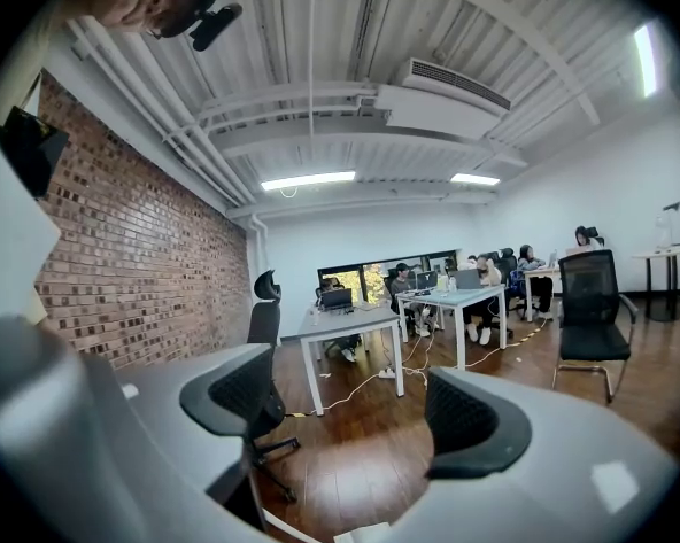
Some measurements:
Between the spot at (332, 235) and the spot at (395, 164), which is nearer the lens?
[A] the spot at (332, 235)
[B] the spot at (395, 164)
Answer: [B]
what depth is the spot at (254, 229) at
[A] 1.32 metres
[B] 2.78 metres
Answer: [B]
How far from the camera would you say the spot at (363, 276) is?
[A] 5.83 metres
[B] 3.57 metres
Answer: [B]
Is the spot at (265, 210) less than 3 metres away from where the picture was taken?
[A] No
[B] Yes
Answer: [B]
Find the depth of the spot at (394, 201).
[A] 2.92 metres
[B] 6.19 metres
[C] 13.11 metres
[D] 1.38 metres
Answer: [A]
Could you estimate how far the spot at (419, 123) is from the camera?
[A] 1.37 metres
[B] 0.69 metres
Answer: [A]
What distance separates the spot at (265, 210) from the spot at (394, 201)?
[A] 2.21 metres
[B] 3.40 metres
Answer: [A]
For the log: distance between the spot at (419, 123) and the spot at (363, 276)?
[A] 1.52 metres
[B] 2.78 metres
Answer: [B]
